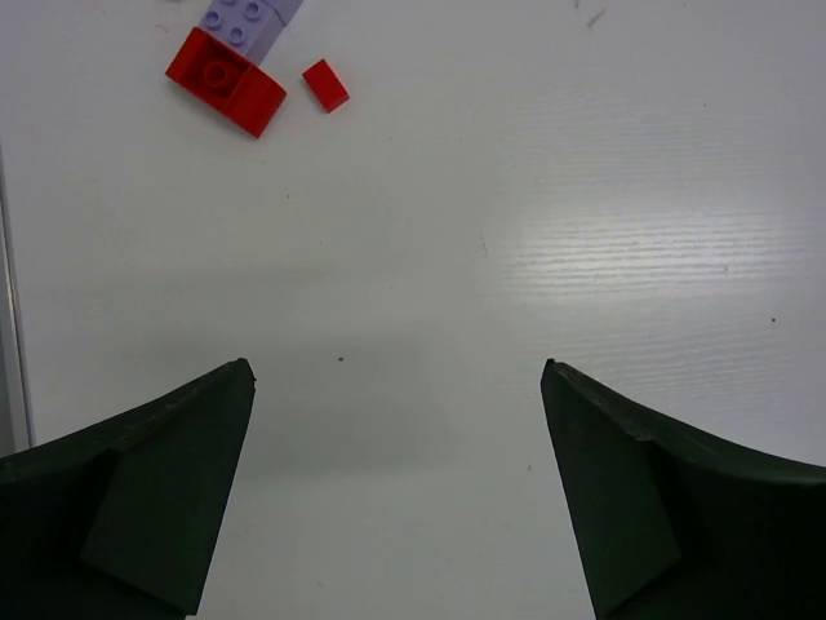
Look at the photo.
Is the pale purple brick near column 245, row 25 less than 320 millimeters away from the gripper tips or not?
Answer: yes
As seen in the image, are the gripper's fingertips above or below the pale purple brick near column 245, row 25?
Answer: below
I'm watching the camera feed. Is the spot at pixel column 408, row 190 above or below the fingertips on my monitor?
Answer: above
